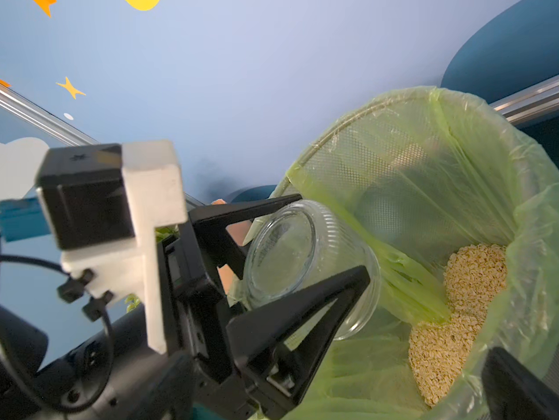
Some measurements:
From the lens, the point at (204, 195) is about 0.923 metres away.
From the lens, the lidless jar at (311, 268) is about 0.188 metres away.
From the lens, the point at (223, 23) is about 0.462 metres away.
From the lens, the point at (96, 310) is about 0.160 metres away.
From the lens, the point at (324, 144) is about 0.318 metres away.
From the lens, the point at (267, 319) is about 0.149 metres away.
